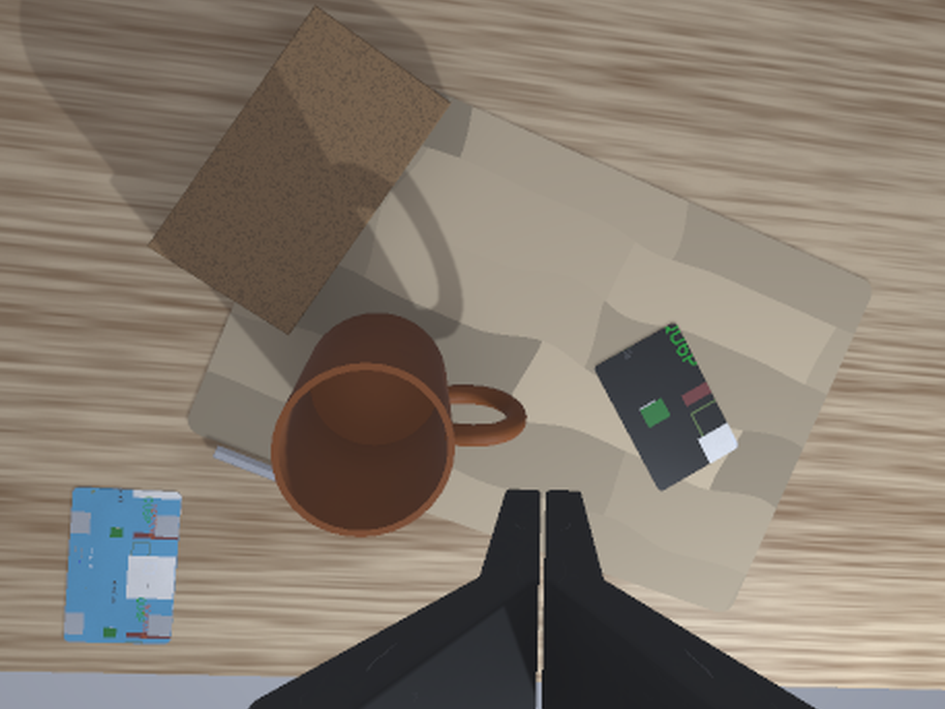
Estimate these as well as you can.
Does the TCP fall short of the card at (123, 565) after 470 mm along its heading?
No
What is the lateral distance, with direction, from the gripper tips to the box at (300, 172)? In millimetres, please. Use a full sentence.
The lateral offset of the box at (300, 172) from the gripper fingertips is 124 mm left.
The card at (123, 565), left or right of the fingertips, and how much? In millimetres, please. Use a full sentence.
The side-to-side move that centers the gripper on the card at (123, 565) is 227 mm left.
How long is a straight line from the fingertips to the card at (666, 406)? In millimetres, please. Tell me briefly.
Distance from the fingertips to the card at (666, 406): 376 mm.
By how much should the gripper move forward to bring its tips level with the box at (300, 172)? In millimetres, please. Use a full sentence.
Along the gripper's pointing direction, the box at (300, 172) lies ahead of the fingertips by 311 mm.
